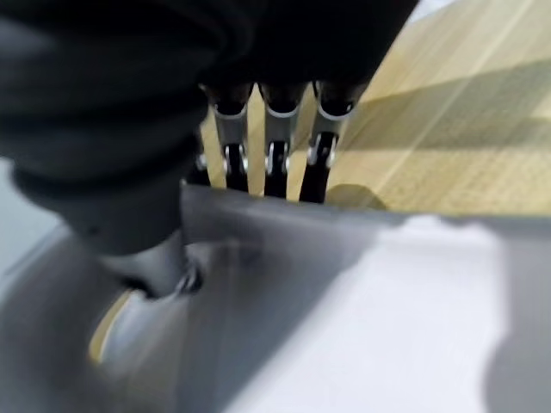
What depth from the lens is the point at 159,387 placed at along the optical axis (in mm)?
106

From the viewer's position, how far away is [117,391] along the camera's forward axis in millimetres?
109

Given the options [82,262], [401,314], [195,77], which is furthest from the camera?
[82,262]

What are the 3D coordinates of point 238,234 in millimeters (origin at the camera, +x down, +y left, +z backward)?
(6, 10, -109)

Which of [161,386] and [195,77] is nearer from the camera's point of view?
[195,77]

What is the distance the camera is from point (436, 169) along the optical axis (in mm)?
131

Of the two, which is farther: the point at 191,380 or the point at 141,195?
the point at 191,380

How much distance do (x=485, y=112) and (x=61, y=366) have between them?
20.8cm

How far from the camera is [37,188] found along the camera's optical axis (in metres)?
0.054

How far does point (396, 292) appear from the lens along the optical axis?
0.078m

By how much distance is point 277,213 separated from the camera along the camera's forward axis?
0.324ft

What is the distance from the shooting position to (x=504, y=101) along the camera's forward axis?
0.412 feet

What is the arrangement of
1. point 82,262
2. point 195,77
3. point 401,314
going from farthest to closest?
1. point 82,262
2. point 401,314
3. point 195,77

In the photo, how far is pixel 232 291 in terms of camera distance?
0.114m

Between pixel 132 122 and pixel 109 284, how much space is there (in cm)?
7.9

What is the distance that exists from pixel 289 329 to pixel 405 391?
0.120 feet

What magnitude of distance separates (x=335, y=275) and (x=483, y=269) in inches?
1.53

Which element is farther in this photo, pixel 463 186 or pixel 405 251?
pixel 463 186

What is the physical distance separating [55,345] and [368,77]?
13.6 centimetres

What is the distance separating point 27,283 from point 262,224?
0.267ft

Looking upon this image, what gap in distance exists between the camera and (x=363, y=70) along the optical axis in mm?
76

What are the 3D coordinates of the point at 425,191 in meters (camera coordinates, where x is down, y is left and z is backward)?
(-0.013, -0.076, -0.128)

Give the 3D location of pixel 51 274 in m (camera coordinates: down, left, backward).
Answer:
(0.019, 0.072, -0.093)
